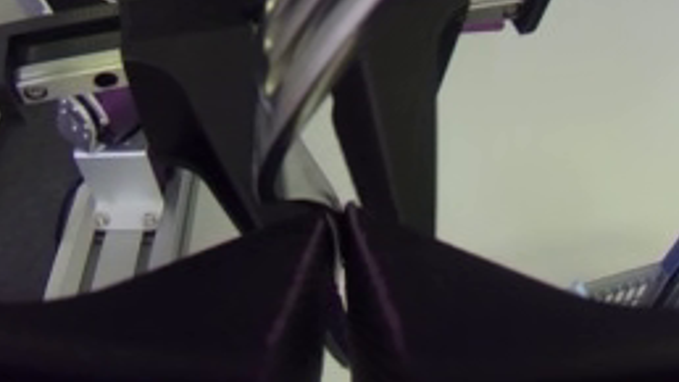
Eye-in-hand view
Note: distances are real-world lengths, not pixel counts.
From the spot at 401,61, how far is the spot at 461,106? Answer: I'd say 45.2 cm.
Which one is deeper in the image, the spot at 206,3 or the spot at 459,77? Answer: I'd go with the spot at 459,77.
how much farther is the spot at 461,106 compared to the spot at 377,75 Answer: About 43.9 cm further away.
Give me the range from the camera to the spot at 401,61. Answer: Maybe 13.1 cm.
